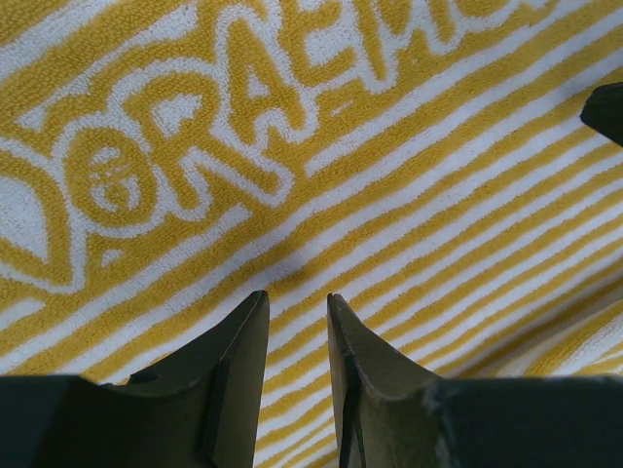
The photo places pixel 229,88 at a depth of 13.1 cm.
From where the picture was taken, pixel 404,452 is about 4.3 cm away.
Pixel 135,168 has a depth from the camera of 13.5 cm.
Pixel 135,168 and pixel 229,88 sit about 4.4 cm from each other.
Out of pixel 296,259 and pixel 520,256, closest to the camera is pixel 296,259.
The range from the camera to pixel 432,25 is 13.8 cm.
